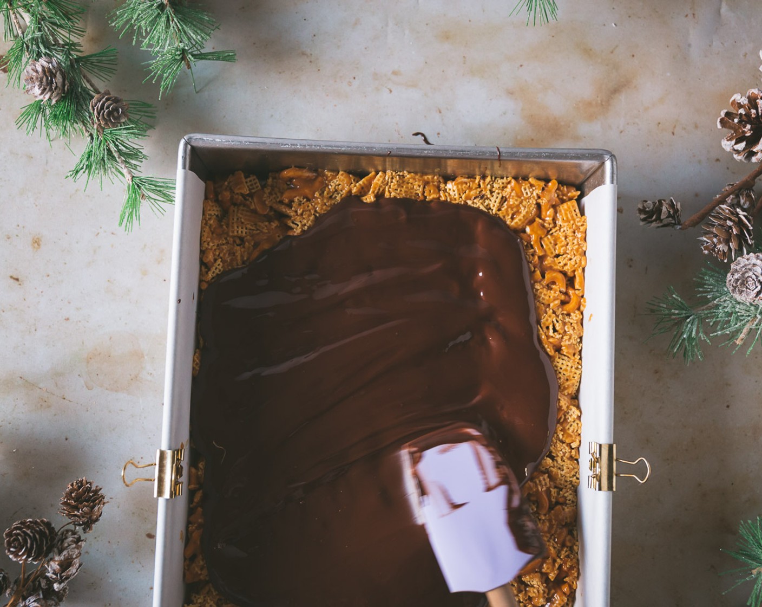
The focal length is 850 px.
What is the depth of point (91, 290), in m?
0.542
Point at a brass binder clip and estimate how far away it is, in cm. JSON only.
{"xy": [163, 472], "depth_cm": 45.4}
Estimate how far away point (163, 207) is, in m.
0.543
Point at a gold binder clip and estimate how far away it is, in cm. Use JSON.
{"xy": [609, 467], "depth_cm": 47.3}
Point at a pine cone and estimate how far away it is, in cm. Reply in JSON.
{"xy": [65, 559], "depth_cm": 50.4}
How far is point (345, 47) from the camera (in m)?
0.550
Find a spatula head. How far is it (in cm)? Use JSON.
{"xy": [470, 508], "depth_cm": 47.4}
